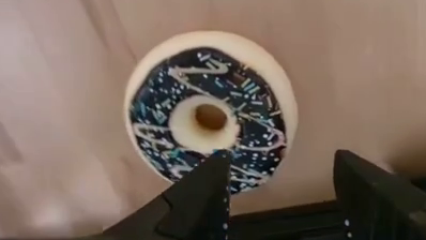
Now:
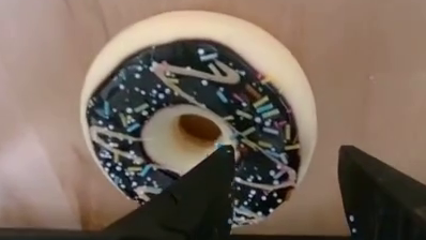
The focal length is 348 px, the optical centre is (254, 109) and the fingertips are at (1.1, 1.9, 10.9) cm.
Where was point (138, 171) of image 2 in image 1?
[171, 154]
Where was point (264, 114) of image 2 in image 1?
[250, 91]
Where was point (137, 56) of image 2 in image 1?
[158, 67]
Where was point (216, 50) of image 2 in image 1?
[209, 52]
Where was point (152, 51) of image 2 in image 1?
[167, 61]
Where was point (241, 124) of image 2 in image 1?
[236, 101]
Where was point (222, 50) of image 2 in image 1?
[213, 52]
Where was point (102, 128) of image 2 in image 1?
[141, 124]
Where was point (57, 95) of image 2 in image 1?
[105, 117]
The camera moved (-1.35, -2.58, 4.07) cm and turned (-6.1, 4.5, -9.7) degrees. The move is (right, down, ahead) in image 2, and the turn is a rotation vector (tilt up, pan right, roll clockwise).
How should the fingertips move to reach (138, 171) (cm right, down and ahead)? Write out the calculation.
Match in image 1: (171, 154)
Lens distortion: small
Without the rotation = (171, 154) rotated by (6.1, -4.5, 9.7) degrees = (139, 100)
Parallax in y = 100 - 171 = -71 px
Pixels from centre = 100 - 109 = -9 px
Depth = (focal length * move down - pixels from centre * move ahead) / parallax = (348 * (-2.58) - (-9) * 4.07) / (-71) = (-897.84 - (-36.63)) / (-71) = -861.21 / (-71) = 12.1 cm
Right of the camera = (x - centre x) * depth / focal length = (138 - 254) * 12.1 / 348 = -4.0 cm
Down from the camera = (y - centre y) * depth / focal length = (171 - 109) * 12.1 / 348 = 2.2 cm
Offset = (right, down, depth) - fingertips = (-4.0, 2.2, 12.1) - (1.1, 1.9, 10.9) = (-5.1, 0.3, 1.2) cm
Between the fingers? no
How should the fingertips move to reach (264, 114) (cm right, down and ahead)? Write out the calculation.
Match in image 1: (250, 91)
Lens distortion: small
Without the rotation = (250, 91) rotated by (6.1, -4.5, 9.7) degrees = (229, 51)
Parallax in y = 51 - 114 = -63 px
Pixels from centre = 51 - 109 = -58 px
Depth = (focal length * move down - pixels from centre * move ahead) / parallax = (348 * (-2.58) - (-58) * 4.07) / (-63) = (-897.84 - (-236.06)) / (-63) = -661.78 / (-63) = 10.5 cm
Right of the camera = (x - centre x) * depth / focal length = (264 - 254) * 10.5 / 348 = 0.3 cm
Down from the camera = (y - centre y) * depth / focal length = (114 - 109) * 10.5 / 348 = 0.2 cm
Offset = (right, down, depth) - fingertips = (0.3, 0.2, 10.5) - (1.1, 1.9, 10.9) = (-0.8, -1.7, -0.4) cm
Between the fingers? maybe
